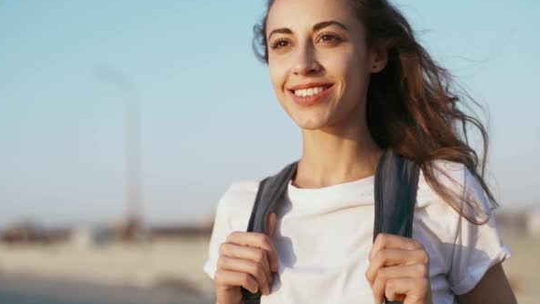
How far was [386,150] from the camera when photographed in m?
2.71

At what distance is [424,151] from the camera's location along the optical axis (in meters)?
2.66

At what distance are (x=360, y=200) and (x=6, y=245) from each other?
4394 centimetres

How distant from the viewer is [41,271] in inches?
875

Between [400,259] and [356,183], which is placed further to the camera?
[356,183]

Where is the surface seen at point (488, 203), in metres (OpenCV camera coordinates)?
(0.74, 0.18, 2.45)

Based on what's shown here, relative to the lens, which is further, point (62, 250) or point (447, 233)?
point (62, 250)

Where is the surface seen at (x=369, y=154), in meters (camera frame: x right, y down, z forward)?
(0.38, 0.01, 2.75)

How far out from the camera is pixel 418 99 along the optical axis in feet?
9.26

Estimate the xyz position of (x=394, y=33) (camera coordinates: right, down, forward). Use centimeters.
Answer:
(48, -46, 278)

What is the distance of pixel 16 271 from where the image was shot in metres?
21.5

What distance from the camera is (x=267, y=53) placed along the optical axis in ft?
9.94

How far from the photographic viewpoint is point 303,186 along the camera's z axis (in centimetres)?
277

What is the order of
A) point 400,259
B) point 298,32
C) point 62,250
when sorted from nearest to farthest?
point 400,259, point 298,32, point 62,250

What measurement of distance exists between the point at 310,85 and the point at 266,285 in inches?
27.9

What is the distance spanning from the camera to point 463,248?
2.40 m

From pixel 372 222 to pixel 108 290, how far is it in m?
11.3

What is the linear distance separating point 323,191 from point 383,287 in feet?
1.63

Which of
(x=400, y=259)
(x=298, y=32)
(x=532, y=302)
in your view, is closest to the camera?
(x=400, y=259)

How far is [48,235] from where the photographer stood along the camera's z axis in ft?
201

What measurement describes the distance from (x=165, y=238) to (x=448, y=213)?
1806 inches

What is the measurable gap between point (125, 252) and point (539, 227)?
31.5 m

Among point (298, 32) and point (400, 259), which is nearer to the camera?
point (400, 259)
